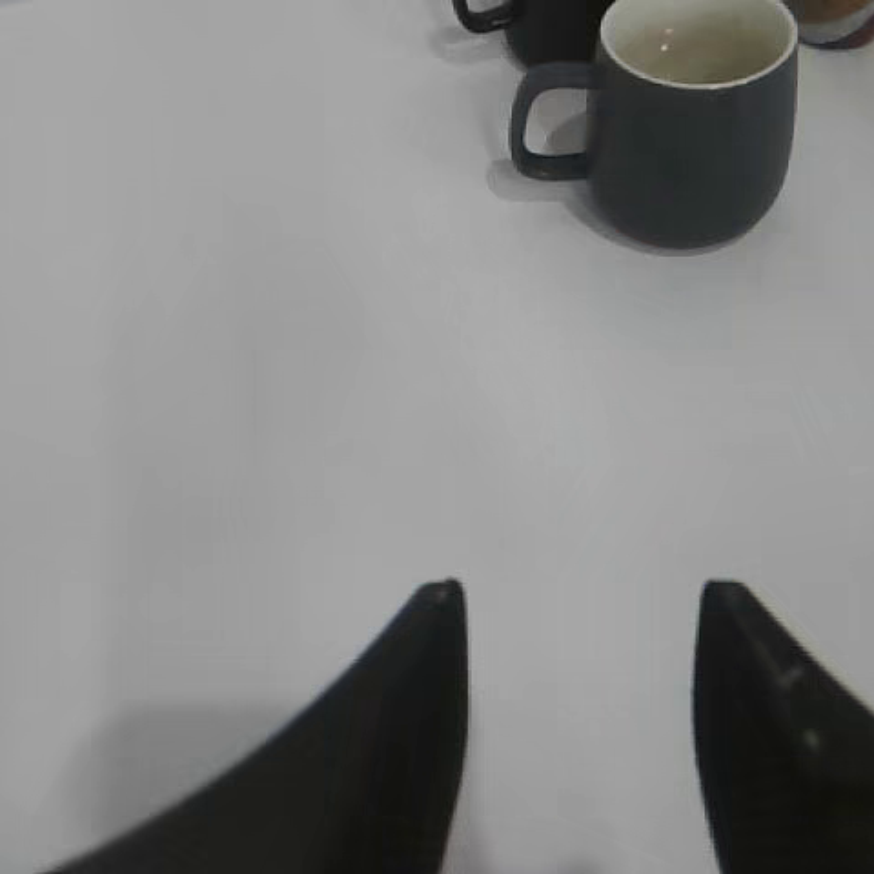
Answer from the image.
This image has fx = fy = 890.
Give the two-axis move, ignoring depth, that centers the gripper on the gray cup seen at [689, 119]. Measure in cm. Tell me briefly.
4.6 cm right and 5.5 cm up.

